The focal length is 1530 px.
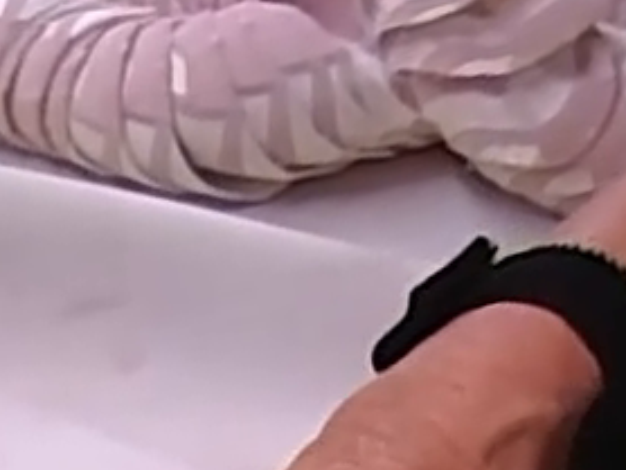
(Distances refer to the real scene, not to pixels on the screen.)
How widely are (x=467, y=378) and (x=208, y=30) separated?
1.004 metres

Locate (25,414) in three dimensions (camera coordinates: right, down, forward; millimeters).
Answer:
(-197, 124, 1036)

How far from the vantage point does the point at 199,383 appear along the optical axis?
106.7cm

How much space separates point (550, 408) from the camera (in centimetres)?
26.8

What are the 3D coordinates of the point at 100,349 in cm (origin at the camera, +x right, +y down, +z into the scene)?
(-15.0, 8.1, 106.7)

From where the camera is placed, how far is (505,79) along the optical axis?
1.237m

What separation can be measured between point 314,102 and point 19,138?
0.251m

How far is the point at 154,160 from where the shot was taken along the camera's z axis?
1237 mm

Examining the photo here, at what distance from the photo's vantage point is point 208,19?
4.165 ft

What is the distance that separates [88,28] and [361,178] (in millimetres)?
259

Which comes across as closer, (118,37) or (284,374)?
(284,374)

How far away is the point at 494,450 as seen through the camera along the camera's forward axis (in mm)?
260

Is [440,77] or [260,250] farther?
[440,77]

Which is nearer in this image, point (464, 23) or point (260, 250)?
point (260, 250)

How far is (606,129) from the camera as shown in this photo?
1.226 metres

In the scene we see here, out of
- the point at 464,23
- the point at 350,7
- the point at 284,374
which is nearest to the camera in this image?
the point at 284,374

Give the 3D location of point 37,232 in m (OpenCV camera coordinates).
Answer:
(-0.197, -0.002, 1.084)

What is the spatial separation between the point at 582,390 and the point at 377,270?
0.847 m

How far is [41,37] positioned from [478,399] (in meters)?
1.036

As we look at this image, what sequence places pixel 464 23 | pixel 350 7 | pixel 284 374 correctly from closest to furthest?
pixel 284 374
pixel 464 23
pixel 350 7

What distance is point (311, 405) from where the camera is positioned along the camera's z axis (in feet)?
3.490

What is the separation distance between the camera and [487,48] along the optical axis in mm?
1242

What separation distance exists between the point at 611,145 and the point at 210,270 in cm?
34.7
